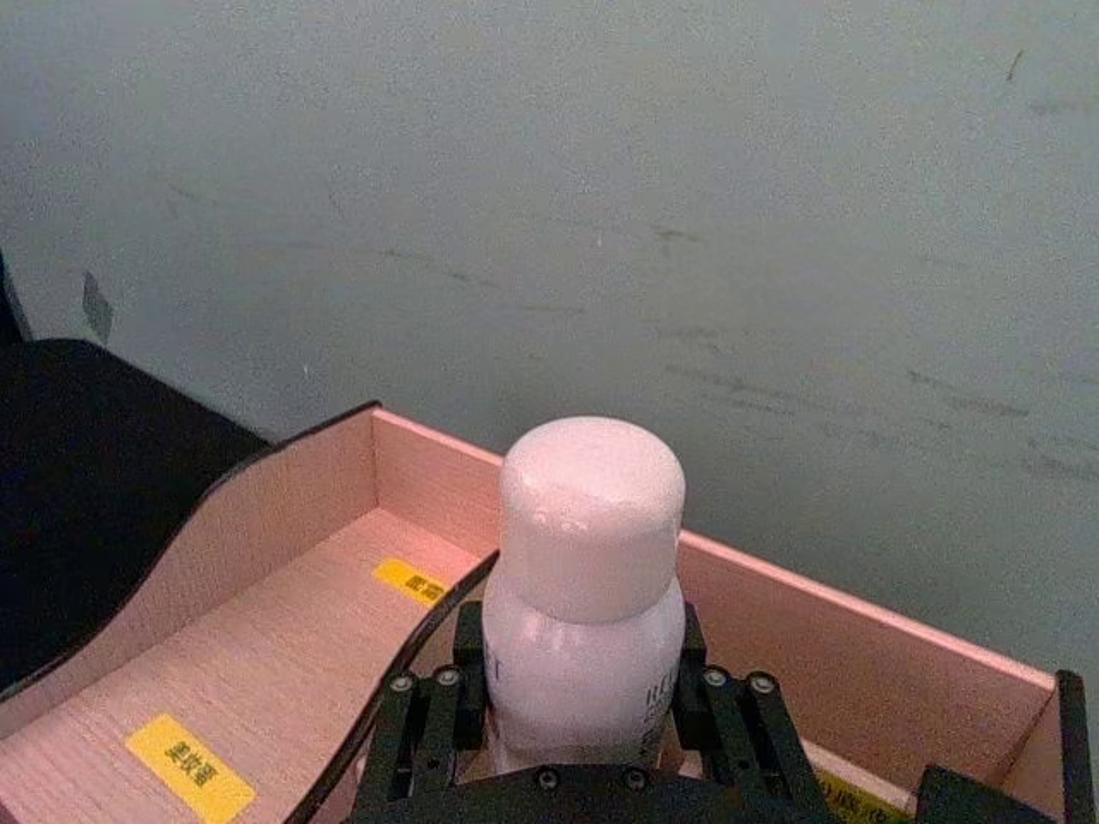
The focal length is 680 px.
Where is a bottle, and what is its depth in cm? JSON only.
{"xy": [584, 586], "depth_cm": 11.4}
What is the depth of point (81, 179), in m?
0.601
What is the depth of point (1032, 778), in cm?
17.8
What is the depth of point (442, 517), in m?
0.311
